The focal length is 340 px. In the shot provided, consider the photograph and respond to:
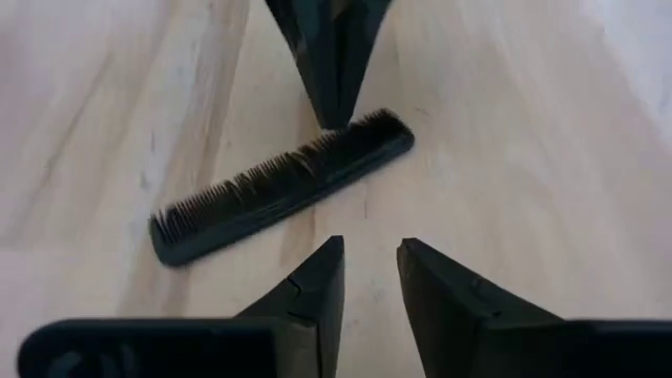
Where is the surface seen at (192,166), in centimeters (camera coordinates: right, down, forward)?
(-6.8, -1.2, 15.7)

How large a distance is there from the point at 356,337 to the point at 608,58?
0.776 ft

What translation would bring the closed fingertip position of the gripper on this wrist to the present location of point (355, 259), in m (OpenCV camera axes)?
(-0.004, 0.009, 0.031)

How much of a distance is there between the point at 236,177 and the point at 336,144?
0.162 feet

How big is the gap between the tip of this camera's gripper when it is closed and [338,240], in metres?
0.014

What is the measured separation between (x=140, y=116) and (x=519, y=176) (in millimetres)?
191

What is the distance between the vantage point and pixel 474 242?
14.8 centimetres

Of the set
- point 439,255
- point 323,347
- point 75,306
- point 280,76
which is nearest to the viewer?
point 323,347

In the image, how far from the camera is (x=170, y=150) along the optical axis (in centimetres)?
16.1

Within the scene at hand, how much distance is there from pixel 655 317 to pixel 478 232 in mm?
78

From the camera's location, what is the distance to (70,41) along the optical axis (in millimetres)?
193

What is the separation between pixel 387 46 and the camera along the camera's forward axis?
20.9 cm

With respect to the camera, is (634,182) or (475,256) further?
(634,182)

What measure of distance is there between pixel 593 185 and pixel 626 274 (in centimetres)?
4.5

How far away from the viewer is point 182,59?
0.192 m

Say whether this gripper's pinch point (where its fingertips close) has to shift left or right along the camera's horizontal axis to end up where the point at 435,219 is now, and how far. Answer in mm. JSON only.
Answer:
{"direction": "right", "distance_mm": 32}

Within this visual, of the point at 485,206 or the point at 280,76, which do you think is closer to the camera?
the point at 485,206

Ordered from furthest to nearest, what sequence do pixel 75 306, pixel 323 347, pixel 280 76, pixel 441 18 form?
pixel 441 18 > pixel 280 76 > pixel 75 306 > pixel 323 347

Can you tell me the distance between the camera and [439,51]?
0.687ft

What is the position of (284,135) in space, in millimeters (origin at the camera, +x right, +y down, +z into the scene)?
(-27, -28, 170)

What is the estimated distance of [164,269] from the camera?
0.133m

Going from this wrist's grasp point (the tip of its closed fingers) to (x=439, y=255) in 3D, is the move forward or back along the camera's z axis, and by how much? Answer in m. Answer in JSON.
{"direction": "back", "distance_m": 0.020}

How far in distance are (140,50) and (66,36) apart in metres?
0.044

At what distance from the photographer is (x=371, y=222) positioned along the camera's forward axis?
15.0 centimetres

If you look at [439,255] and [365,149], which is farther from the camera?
[365,149]

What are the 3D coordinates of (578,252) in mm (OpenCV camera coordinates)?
(105, 27, 149)

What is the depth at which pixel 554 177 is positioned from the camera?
0.551 ft
